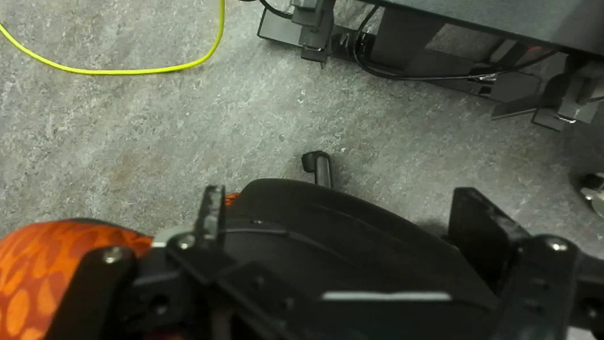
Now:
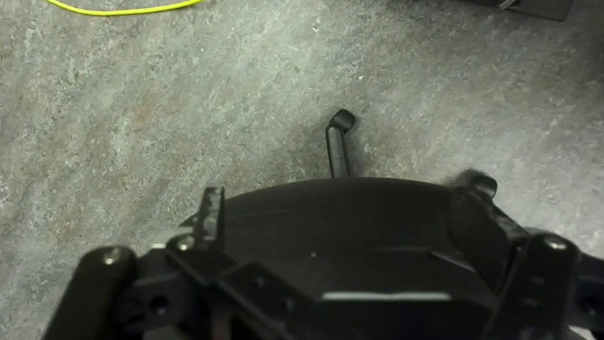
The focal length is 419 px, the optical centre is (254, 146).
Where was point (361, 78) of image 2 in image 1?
[343, 149]
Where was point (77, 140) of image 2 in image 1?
[51, 198]
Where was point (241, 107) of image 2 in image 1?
[224, 172]
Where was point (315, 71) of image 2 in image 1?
[299, 140]
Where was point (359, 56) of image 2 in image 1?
[342, 129]
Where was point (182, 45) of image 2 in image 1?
[167, 108]
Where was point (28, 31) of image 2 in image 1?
[7, 84]
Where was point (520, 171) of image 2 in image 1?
hidden
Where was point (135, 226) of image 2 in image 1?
hidden
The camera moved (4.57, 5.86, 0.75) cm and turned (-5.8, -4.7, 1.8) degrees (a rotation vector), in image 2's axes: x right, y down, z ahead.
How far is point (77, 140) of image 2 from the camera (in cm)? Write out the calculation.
Match in image 1: (51, 198)
Lens distortion: small
With the camera's turn undone = (51, 198) rotated by (5.8, 4.7, -1.8) degrees = (94, 160)
Parallax in y = 160 - 140 = 20 px
Pixels from centre = 160 - 146 = 14 px
Depth = (focal length * move down - pixels from centre * move ahead) / parallax = (419 * 5.86 - 14 * 0.75) / 20 = (2455.34 - 10.5) / 20 = 2444.84 / 20 = 122.2 cm
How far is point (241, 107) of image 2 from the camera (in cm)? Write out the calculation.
Match in image 1: (224, 172)
Lens distortion: small
With the camera's turn undone = (224, 172) rotated by (5.8, 4.7, -1.8) degrees = (259, 130)
Parallax in y = 130 - 107 = 23 px
Pixels from centre = 130 - 146 = -16 px
Depth = (focal length * move down - pixels from centre * move ahead) / parallax = (419 * 5.86 - (-16) * 0.75) / 23 = (2455.34 - (-12)) / 23 = 2467.34 / 23 = 107.3 cm
